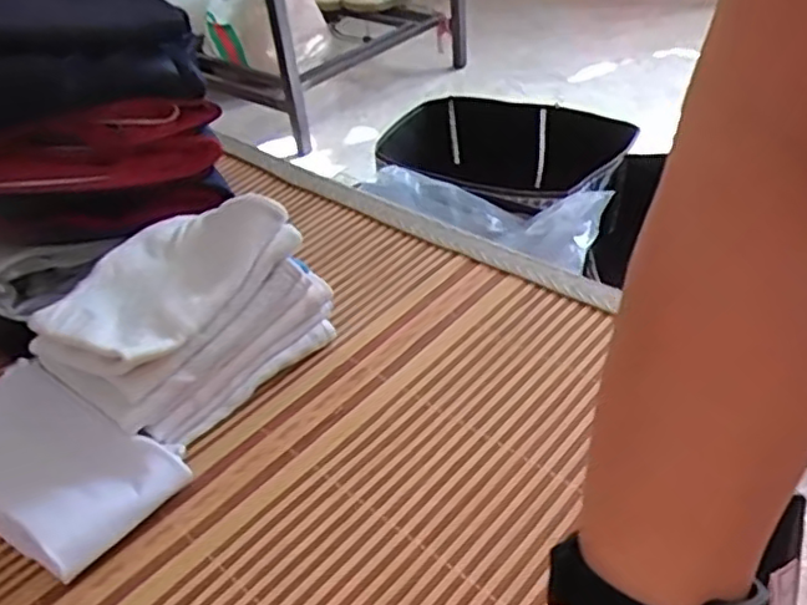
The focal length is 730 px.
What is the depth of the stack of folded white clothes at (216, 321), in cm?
47.6
